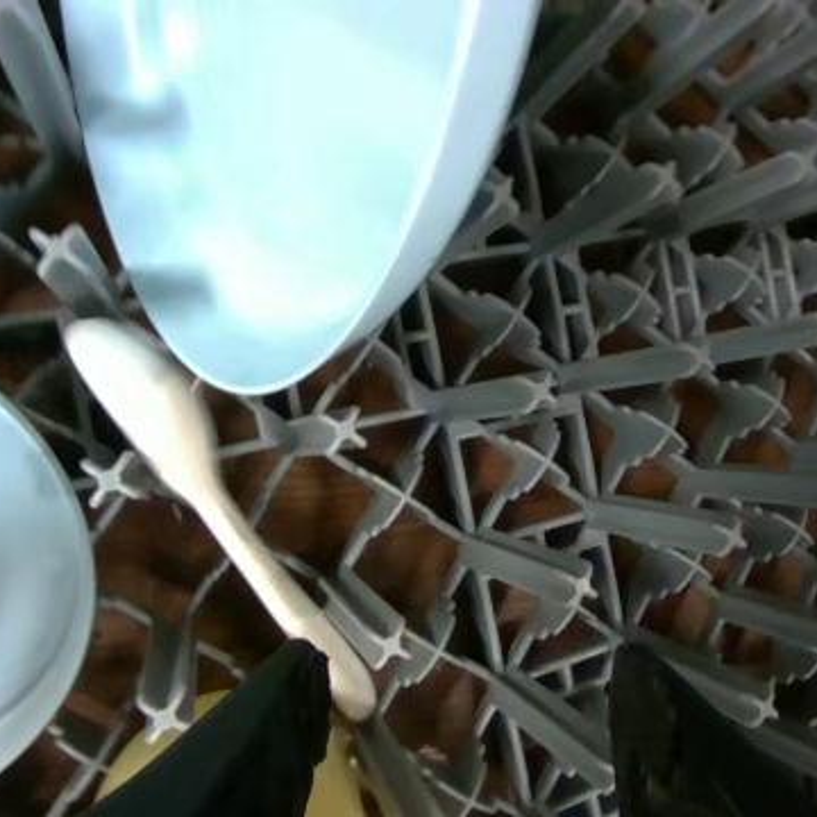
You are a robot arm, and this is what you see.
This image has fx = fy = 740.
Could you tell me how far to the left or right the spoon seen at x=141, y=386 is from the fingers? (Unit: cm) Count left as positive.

8.4

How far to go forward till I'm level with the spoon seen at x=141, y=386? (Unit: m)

0.102

